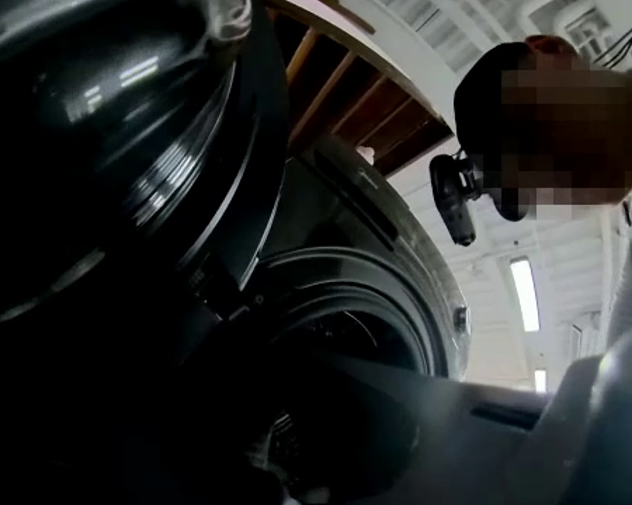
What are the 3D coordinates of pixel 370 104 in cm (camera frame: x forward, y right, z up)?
(144.5, 46.0, 114.1)

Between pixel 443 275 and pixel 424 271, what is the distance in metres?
0.08

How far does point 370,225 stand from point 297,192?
0.12 meters

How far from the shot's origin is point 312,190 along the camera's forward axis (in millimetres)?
285

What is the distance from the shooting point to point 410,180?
1.87 meters

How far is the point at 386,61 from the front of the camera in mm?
1131

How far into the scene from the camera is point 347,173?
32.9 centimetres

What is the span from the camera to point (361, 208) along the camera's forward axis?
0.32 meters

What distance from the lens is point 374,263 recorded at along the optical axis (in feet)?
1.00

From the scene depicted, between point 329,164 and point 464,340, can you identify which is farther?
point 464,340

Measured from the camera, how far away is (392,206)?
36.8cm

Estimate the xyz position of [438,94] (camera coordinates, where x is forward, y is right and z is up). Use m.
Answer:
(1.243, 0.940, 1.117)

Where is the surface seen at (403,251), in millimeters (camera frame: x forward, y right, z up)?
(350, 147, 1)

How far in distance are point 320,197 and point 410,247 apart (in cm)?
19.0

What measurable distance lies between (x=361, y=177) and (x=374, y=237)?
108 millimetres

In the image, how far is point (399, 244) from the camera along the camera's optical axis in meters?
0.35

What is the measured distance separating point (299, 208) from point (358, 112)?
170.5 cm

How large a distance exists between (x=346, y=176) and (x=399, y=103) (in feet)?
4.99

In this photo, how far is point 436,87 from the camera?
1.21 metres
